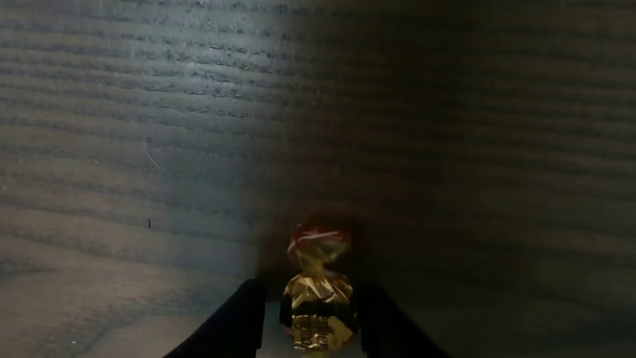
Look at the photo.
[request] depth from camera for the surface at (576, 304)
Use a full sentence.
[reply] Judging by eye, the surface at (576, 304) is 95 millimetres from the camera.
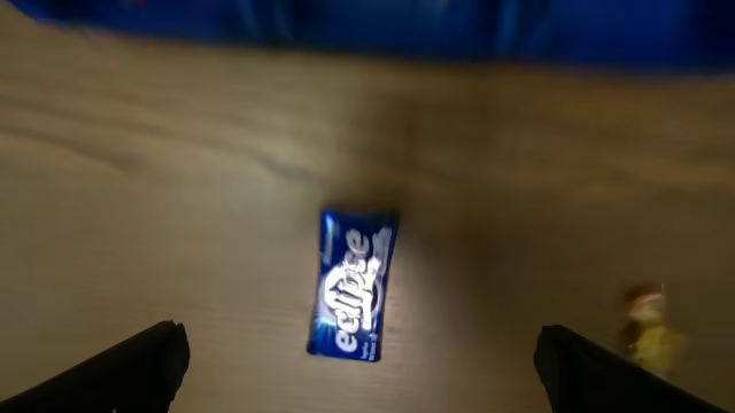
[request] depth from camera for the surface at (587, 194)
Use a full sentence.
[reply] Judging by eye, the surface at (587, 194) is 205 millimetres from the camera.
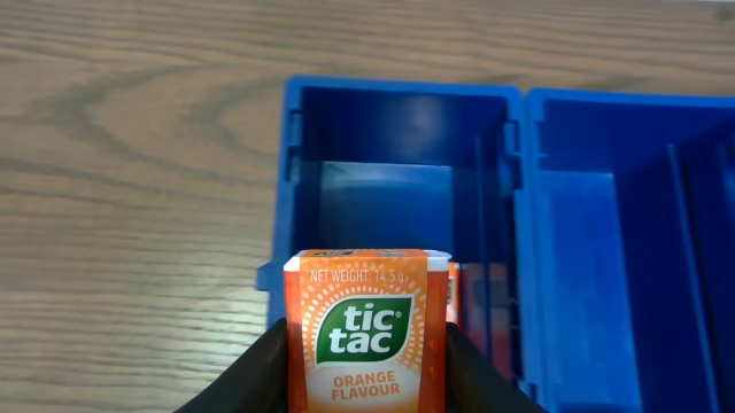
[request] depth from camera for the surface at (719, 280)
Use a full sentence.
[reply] Judging by eye, the surface at (719, 280) is 163 millimetres from the camera.
